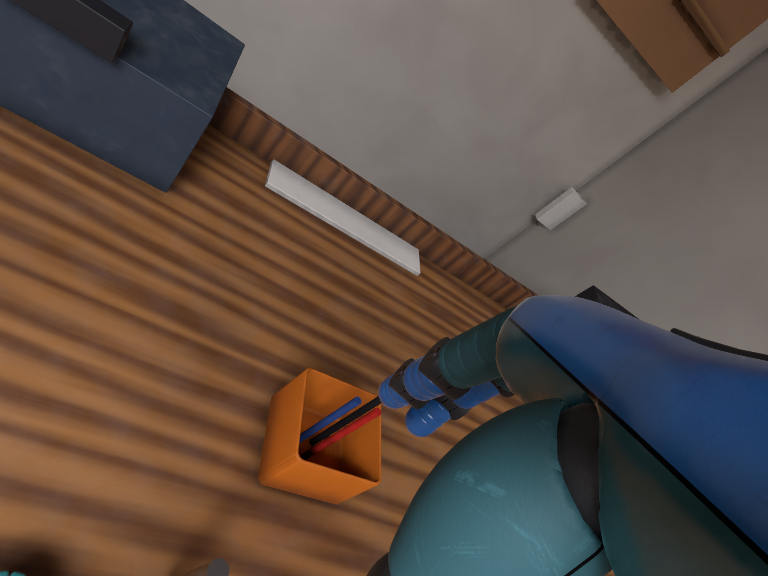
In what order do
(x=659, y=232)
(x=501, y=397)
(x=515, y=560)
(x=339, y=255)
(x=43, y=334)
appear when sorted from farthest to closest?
(x=659, y=232) > (x=501, y=397) > (x=339, y=255) > (x=43, y=334) > (x=515, y=560)

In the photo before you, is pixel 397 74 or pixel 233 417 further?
pixel 397 74

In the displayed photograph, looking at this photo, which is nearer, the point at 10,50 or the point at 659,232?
the point at 10,50

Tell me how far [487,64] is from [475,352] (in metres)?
1.977

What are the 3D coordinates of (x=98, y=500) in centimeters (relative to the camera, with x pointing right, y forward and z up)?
(-29.4, 51.2, -21.9)

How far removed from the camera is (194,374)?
658mm

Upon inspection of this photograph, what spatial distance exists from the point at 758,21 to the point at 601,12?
50.1 cm

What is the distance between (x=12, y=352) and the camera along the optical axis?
534mm

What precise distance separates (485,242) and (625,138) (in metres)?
0.782

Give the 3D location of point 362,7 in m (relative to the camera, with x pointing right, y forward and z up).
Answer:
(-0.075, 1.740, 0.980)

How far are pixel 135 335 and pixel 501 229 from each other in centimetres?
210.0

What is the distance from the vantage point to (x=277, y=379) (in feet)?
2.428

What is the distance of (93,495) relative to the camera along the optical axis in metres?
0.512

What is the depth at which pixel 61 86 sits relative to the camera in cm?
66.3

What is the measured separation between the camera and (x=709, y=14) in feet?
5.414

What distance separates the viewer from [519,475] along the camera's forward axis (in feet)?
0.257

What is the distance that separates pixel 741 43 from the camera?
6.022ft

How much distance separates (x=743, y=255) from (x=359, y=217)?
1297 mm

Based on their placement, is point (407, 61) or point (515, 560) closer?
point (515, 560)

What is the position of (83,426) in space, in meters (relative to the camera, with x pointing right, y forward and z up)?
(-0.326, 0.540, -0.150)

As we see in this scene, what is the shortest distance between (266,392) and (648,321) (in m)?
1.508

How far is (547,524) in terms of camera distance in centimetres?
7.5

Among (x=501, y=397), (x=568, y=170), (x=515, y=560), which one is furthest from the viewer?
(x=568, y=170)
